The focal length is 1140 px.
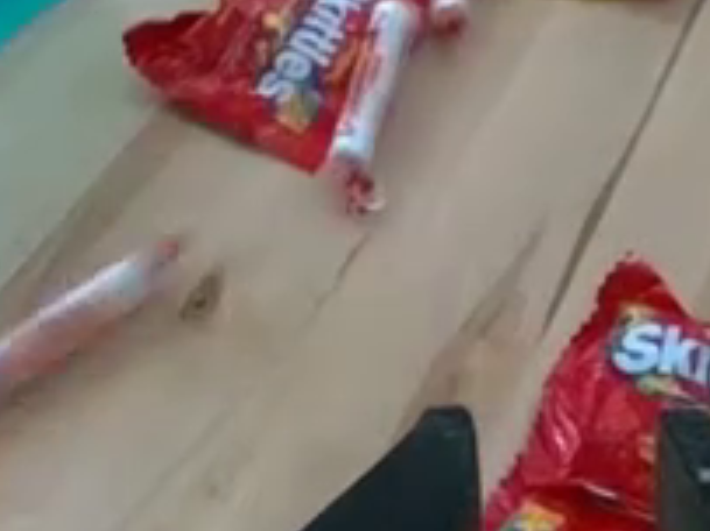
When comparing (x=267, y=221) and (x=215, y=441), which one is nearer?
(x=215, y=441)

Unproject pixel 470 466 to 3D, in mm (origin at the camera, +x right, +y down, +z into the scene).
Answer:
(9, 16, 91)

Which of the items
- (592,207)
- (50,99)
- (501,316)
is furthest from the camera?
(50,99)

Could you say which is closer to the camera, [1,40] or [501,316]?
[501,316]

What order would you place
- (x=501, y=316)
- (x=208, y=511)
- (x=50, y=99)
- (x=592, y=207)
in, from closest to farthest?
(x=208, y=511), (x=501, y=316), (x=592, y=207), (x=50, y=99)

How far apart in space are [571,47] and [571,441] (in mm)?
148

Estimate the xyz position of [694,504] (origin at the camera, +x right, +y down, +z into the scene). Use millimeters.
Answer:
(27, 19, 89)

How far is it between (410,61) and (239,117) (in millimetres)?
59

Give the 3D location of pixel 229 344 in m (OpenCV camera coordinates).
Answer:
(-0.031, 0.020, 0.291)

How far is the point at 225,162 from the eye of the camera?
328mm

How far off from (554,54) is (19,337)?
0.183m

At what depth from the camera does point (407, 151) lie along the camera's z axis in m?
0.331

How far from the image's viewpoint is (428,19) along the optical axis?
1.187 feet

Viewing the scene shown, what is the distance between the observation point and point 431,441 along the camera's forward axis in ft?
0.314

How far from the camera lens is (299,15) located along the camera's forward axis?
1.134ft

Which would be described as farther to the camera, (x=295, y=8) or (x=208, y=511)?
(x=295, y=8)

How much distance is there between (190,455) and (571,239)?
0.118 m

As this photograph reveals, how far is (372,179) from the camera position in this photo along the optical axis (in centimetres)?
32.3

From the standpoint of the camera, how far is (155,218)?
31.5cm

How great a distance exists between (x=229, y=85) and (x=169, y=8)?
0.047 m

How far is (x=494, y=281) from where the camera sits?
30.3cm

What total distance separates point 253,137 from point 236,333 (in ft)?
0.213

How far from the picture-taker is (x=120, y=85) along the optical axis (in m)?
0.346
